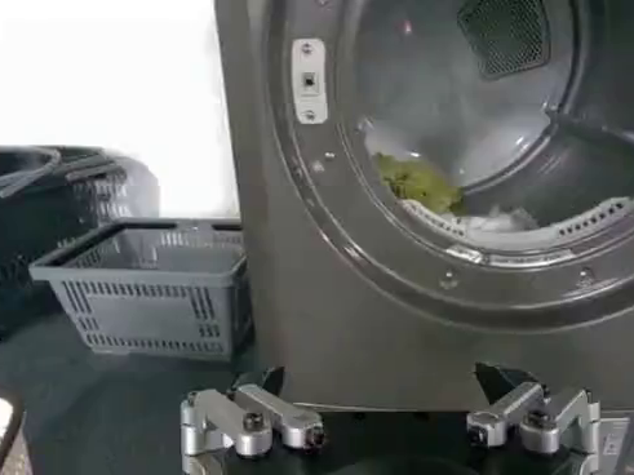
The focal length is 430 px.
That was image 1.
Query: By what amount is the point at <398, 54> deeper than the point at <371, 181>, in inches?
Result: Roughly 2.3 in
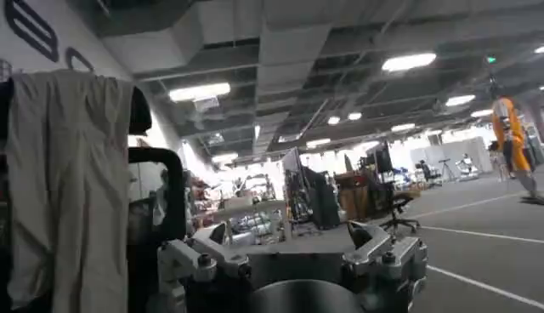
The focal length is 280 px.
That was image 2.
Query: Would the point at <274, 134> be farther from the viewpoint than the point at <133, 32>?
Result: Yes
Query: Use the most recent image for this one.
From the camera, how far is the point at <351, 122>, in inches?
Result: Roughly 136.6 in
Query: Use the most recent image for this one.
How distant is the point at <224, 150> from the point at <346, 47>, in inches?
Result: Roughly 71.2 in
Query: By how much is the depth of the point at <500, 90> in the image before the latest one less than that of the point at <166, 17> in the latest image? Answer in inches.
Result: 61.5 in
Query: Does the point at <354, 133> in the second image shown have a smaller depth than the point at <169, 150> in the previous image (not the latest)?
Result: No
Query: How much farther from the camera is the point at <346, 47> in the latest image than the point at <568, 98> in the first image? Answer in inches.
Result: 83.6 in
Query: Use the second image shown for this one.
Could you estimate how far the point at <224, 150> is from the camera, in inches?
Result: Roughly 132.8 in
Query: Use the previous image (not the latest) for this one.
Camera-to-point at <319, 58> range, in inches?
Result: Roughly 1.7 in
